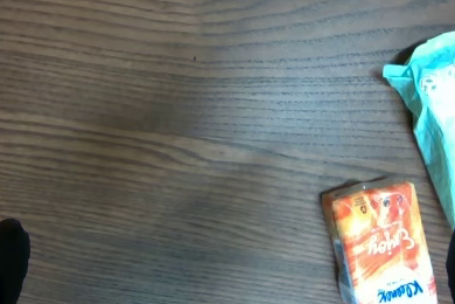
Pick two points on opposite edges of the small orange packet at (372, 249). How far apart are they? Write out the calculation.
Real size ≈ 5.3 cm
Endpoints: (335, 257), (424, 239)
Size in pixels = sqrt((424 - 335)^2 + (257 - 239)^2) = 91 px
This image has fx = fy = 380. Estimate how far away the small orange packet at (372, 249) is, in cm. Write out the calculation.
Distance from the camera = focal length * real size / size in pixels = 380 * 5.3 / 91 = 22.1 cm
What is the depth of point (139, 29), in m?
0.25
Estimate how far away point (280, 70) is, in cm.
25.4
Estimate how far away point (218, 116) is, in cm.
25.2
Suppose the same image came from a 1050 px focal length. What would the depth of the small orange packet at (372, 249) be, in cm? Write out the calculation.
Distance from the camera = focal length * real size / size in pixels = 1050 * 5.3 / 91 = 61.2 cm
